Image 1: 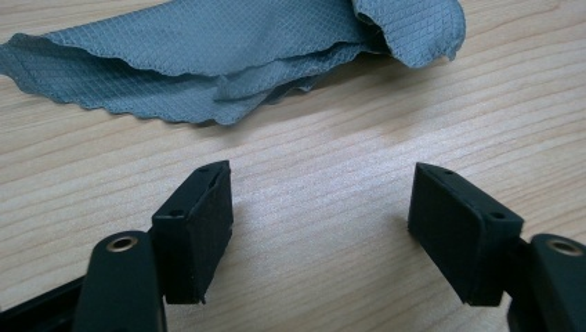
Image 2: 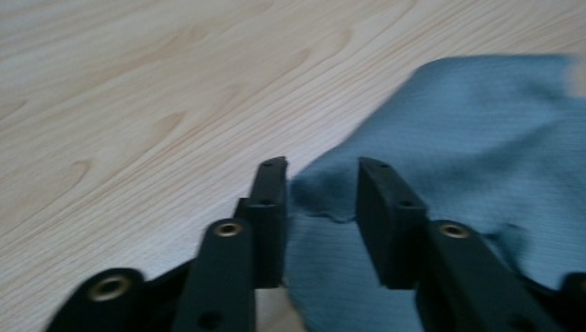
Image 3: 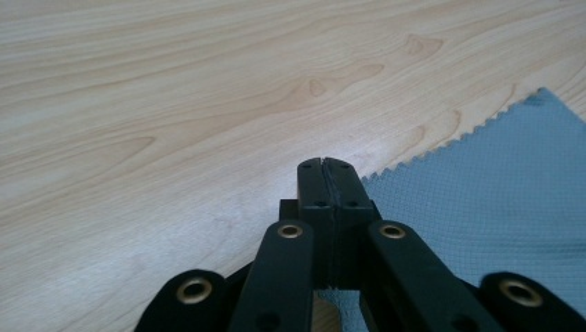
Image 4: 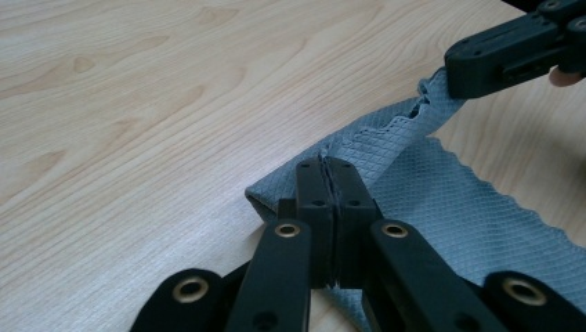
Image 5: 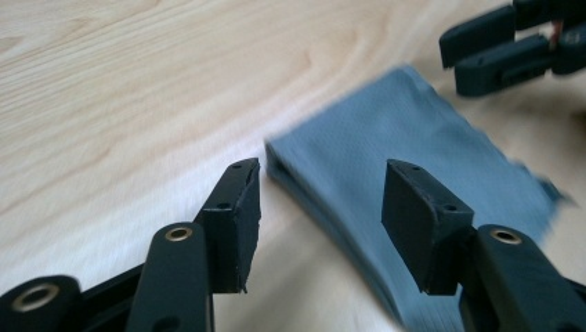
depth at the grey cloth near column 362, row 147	15.9 cm.
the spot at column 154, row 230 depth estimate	12.2 cm.
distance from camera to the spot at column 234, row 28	20.2 cm.
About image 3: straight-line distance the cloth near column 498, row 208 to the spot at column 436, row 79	10.2 cm.
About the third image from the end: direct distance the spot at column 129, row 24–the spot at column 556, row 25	36.9 cm.
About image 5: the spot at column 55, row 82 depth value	15.2 cm.
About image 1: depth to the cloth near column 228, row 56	14.1 cm.
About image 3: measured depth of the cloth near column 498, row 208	16.9 cm.
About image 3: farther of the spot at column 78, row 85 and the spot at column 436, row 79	The spot at column 436, row 79.
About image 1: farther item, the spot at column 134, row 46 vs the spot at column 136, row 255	The spot at column 134, row 46.
